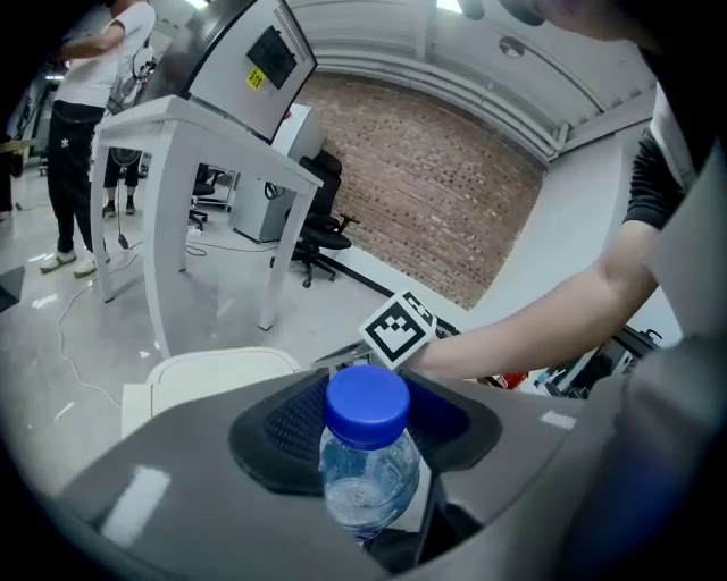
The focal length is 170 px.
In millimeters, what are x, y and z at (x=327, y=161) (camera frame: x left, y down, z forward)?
(323, -1198, 1390)

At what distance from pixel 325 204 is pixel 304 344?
4.387ft

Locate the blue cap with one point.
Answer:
(368, 398)

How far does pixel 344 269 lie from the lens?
2.123 meters

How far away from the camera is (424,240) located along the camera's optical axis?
6.170ft

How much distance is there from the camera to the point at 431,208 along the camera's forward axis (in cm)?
175.7

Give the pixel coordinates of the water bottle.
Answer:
(364, 477)

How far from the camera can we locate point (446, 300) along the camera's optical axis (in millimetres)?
2000

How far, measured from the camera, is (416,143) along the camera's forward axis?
1563 millimetres

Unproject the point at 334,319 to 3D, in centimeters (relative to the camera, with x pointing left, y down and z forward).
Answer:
(19.7, 22.4, 120.8)

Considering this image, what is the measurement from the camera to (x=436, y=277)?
196.9 cm

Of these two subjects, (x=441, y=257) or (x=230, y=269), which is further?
(x=441, y=257)

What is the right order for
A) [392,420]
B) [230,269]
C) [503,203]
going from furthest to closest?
[503,203] → [230,269] → [392,420]

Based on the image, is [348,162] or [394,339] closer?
[394,339]

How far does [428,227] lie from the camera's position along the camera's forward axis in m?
1.827

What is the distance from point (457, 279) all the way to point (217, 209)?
356.8 centimetres

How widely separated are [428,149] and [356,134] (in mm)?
875

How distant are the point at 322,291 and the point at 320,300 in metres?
0.159

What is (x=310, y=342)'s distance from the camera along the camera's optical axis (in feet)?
3.005
